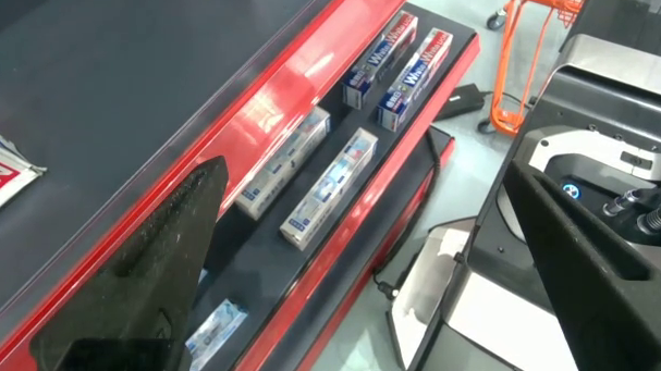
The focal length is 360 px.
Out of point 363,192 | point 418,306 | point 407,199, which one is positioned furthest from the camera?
point 407,199

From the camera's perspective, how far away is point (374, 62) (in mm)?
703

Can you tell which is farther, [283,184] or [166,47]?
[283,184]

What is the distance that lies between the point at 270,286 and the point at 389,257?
576 millimetres

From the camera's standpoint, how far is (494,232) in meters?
0.332

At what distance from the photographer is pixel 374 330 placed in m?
1.014

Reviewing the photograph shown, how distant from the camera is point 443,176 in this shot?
3.910 ft

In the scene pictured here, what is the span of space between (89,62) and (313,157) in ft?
1.545

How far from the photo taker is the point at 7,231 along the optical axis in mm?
169

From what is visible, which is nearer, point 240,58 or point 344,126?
point 240,58

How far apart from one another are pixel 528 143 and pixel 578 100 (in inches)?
3.24

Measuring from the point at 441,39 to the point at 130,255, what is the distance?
77.4 cm

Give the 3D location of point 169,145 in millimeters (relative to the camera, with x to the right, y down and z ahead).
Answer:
(-83, -21, 185)

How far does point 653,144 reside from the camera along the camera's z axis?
0.352 m

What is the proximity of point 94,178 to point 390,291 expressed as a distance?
80.0 centimetres

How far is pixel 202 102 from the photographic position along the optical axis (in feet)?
0.641

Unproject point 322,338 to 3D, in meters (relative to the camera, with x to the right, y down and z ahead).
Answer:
(-0.019, 0.412, 0.947)

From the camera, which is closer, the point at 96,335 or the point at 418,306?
the point at 96,335

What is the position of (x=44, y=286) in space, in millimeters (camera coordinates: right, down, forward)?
(-127, 45, 159)

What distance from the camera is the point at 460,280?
0.299 metres

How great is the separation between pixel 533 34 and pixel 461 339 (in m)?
1.489

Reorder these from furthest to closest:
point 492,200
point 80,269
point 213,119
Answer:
point 492,200, point 213,119, point 80,269

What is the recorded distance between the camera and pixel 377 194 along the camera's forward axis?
68.3 cm
